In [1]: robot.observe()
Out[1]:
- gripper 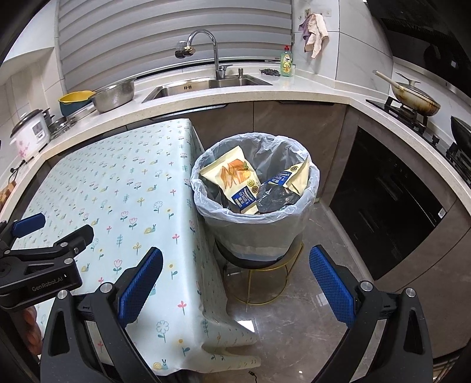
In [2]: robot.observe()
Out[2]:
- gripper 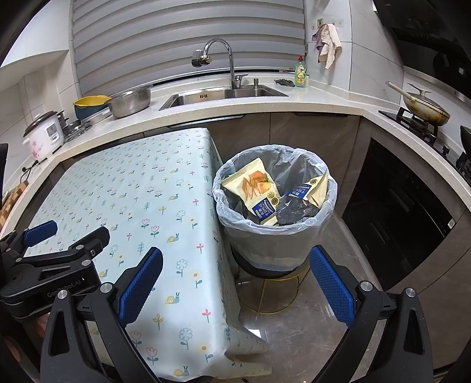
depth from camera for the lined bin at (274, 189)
Approximately 15.7 inches
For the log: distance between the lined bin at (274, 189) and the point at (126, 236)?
Approximately 12.3 inches
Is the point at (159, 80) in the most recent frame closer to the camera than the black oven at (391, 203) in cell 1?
Nope
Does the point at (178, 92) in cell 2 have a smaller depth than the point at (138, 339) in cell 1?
Nope
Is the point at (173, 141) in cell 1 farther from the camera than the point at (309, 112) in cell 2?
Nope
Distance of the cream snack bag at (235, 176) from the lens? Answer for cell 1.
Approximately 15.1 inches
